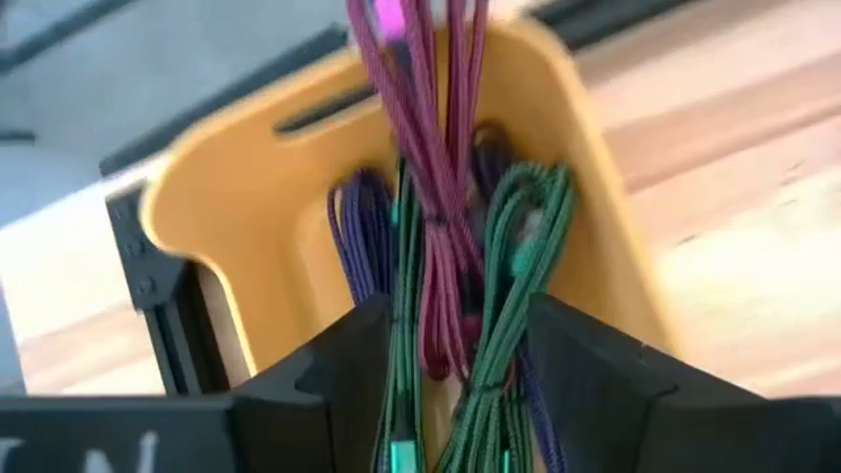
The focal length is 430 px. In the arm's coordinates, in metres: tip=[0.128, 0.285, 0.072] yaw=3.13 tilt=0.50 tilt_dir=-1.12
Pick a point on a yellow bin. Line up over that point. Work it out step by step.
Yellow bin: at (234, 214)
Spot straight below the gripper: (483, 304)
Gap right in the picture ≈ -0.098 m
Gap up in the picture ≈ 0.036 m
Picture right, in the arm's axes = (cos(yaw), sin(yaw)) = (cos(3.13), sin(3.13)) = (-1.000, 0.012)
Picture up, in the arm's axes = (-sin(yaw), cos(yaw)) = (-0.012, -1.000)
Move = gap right × picture right + gap up × picture up = -0.098 × (-1.000, 0.012) + 0.036 × (-0.012, -1.000) = (0.098, -0.037) m
Target = tip + move = (0.128, 0.285) + (0.098, -0.037) = (0.226, 0.248) m
Length of the move = √(0.098² + (-0.037)²) = 0.105 m
Lined up to begin with (within 0.02 m)? 0.105 ≥ 0.02, so no
